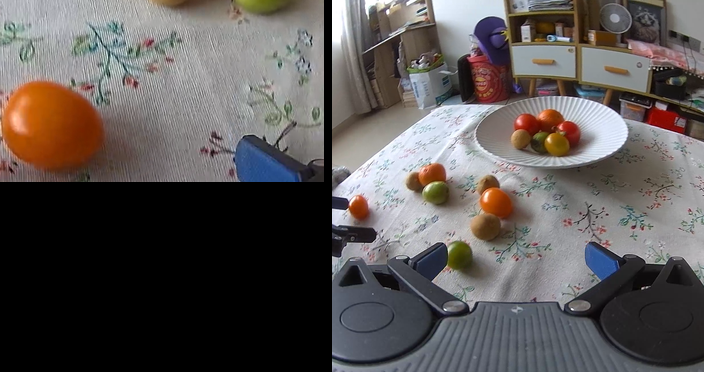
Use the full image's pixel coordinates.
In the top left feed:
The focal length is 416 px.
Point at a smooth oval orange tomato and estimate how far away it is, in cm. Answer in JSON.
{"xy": [53, 126], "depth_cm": 14.0}
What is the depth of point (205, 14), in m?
0.206
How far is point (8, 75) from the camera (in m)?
0.180
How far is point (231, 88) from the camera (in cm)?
17.8
